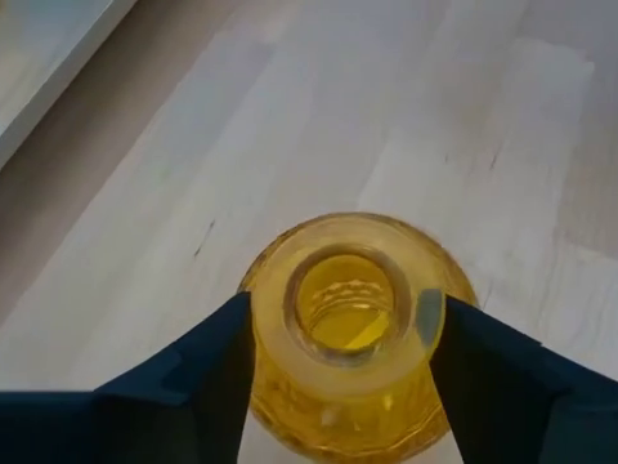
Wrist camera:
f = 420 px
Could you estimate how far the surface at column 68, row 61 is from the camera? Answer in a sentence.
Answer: It's roughly 22.4 cm from the lens.
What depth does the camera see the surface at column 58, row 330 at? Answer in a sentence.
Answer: It's roughly 20.4 cm from the lens.
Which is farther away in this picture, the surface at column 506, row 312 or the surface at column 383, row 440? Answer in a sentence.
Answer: I think the surface at column 506, row 312.
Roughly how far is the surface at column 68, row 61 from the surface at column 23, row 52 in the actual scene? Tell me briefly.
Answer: 2.8 cm or so.
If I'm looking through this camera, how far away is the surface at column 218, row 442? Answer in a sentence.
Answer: I'd say 6.9 cm.
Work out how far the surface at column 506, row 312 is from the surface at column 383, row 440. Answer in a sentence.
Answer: That's roughly 12.3 cm.
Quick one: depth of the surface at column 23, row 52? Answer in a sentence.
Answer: That's 22.7 cm.
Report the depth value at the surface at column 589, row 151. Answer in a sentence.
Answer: The surface at column 589, row 151 sits about 22.5 cm away.
